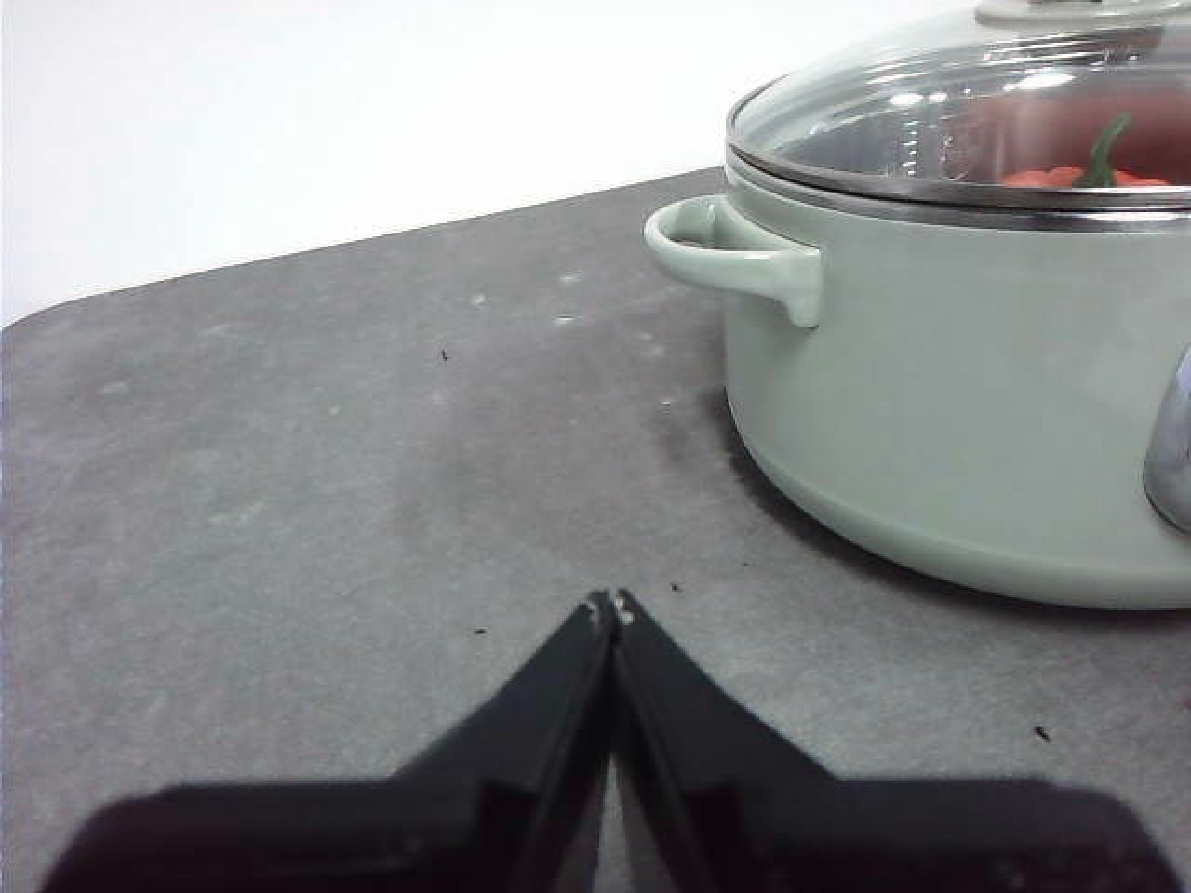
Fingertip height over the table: 12.1cm
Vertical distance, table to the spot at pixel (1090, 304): 11.8cm
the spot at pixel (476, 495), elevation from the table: 0.0cm
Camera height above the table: 21.4cm
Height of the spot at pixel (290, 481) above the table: 0.0cm
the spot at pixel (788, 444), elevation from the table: 4.9cm
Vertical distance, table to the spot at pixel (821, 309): 10.6cm
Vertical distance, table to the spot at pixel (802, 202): 13.5cm
